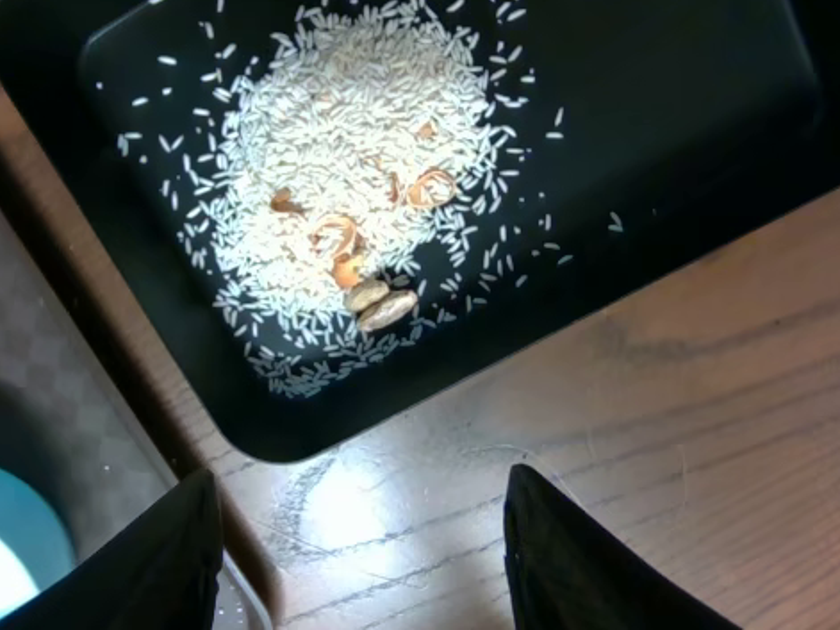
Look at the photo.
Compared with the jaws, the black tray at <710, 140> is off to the right.
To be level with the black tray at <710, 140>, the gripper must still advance 6 in.
